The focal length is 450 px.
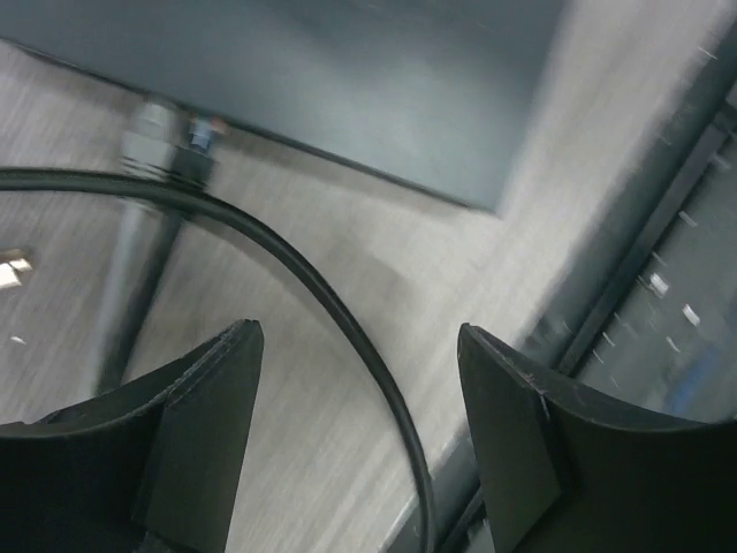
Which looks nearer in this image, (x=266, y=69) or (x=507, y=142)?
(x=266, y=69)

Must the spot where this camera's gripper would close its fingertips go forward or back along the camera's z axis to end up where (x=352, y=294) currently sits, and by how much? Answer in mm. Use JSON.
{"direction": "forward", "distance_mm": 31}

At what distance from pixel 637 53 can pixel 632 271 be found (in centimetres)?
9.7

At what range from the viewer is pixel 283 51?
134 millimetres

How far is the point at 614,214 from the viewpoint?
20.7cm

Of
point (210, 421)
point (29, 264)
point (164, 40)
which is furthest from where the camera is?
point (29, 264)

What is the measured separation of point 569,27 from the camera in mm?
181

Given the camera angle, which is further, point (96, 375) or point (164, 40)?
point (96, 375)

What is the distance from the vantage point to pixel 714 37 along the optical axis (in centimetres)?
20.0

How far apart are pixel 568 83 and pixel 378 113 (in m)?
0.094

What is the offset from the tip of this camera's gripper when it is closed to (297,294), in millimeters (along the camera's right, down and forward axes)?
(-24, -12, 26)

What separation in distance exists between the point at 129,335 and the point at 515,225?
0.158m

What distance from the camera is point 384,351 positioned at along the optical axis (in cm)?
18.9

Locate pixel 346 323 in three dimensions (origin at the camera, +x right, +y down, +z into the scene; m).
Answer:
(-0.009, 0.017, 0.180)

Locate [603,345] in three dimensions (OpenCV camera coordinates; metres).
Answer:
(0.113, 0.032, 0.217)

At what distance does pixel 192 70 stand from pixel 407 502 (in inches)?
7.60

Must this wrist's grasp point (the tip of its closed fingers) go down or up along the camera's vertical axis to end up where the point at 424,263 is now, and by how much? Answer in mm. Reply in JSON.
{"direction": "up", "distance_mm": 25}

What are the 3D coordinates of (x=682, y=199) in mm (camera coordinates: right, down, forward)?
(149, -38, 213)

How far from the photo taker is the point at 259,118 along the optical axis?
0.136 meters

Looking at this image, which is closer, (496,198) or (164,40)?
(164,40)

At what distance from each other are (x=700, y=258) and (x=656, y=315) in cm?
3.5

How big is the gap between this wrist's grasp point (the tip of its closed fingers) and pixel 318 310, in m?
0.034

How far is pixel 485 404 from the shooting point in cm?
11.8

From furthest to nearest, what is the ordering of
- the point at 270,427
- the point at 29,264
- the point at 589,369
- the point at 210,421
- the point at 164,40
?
the point at 589,369 → the point at 270,427 → the point at 29,264 → the point at 164,40 → the point at 210,421

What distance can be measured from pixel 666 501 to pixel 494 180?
0.399ft

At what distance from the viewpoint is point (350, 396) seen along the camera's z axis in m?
0.189

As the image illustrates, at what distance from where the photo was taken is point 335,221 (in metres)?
0.173
